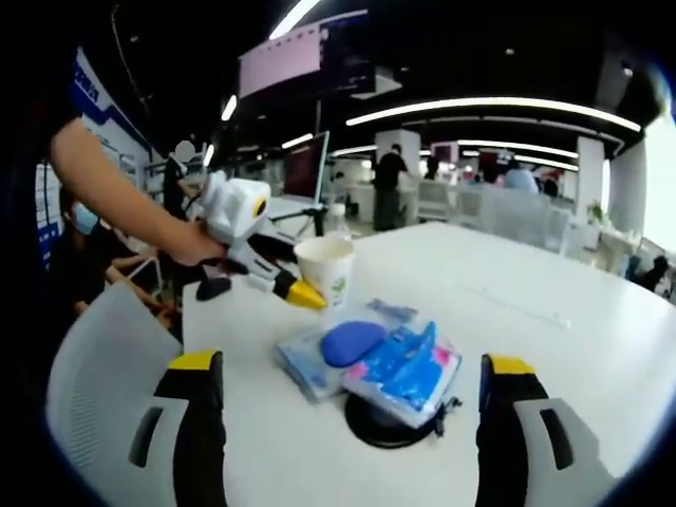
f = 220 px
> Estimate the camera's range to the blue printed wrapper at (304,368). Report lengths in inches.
Approx. 10.4 in
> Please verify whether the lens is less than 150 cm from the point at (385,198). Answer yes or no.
No
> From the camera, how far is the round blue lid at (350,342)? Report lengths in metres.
Approx. 0.313 m
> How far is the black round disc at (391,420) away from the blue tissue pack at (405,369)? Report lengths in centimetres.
Approx. 6.2 cm
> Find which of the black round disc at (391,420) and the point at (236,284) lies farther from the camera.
The point at (236,284)
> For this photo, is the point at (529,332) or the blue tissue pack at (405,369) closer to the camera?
The blue tissue pack at (405,369)
